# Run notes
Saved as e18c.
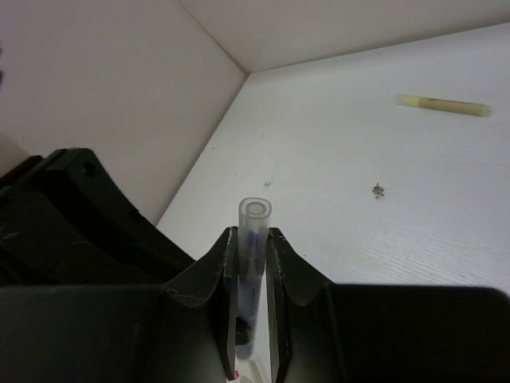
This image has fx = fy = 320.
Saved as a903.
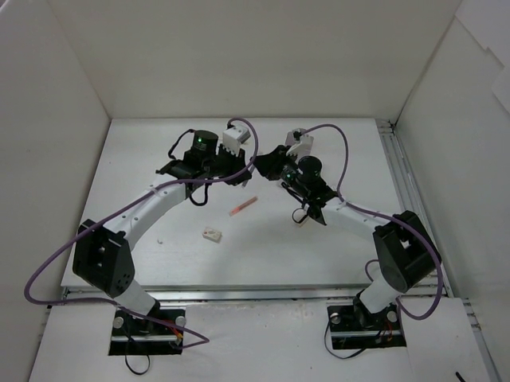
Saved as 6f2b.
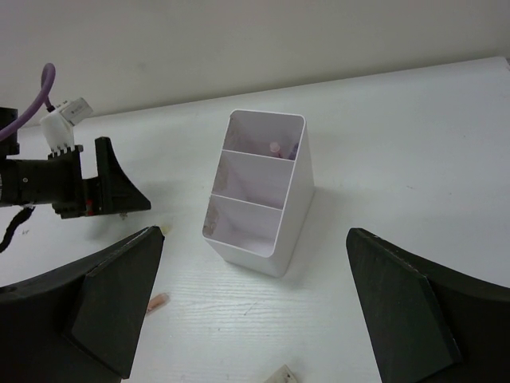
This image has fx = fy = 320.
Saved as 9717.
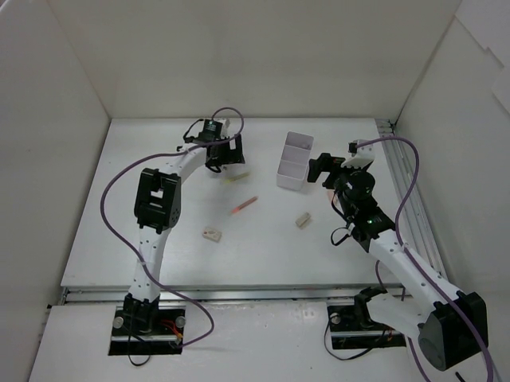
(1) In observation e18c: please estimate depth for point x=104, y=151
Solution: 654 mm.
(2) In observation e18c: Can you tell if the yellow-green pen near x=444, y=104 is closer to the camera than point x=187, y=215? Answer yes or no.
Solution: Yes.
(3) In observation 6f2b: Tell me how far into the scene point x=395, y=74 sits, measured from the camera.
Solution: 530 mm.
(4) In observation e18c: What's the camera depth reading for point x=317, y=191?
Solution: 450 mm.
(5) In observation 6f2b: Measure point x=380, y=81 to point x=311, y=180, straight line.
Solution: 248 mm.
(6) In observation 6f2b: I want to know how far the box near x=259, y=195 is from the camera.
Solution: 436 mm.
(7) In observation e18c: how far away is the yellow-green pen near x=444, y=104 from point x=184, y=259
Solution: 370 mm.
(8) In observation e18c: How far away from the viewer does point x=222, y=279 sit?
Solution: 86 mm.
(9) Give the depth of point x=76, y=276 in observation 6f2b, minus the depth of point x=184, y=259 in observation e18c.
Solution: -77 mm.
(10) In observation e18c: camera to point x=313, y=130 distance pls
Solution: 527 mm.
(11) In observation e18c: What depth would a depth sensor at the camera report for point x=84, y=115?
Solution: 618 mm.
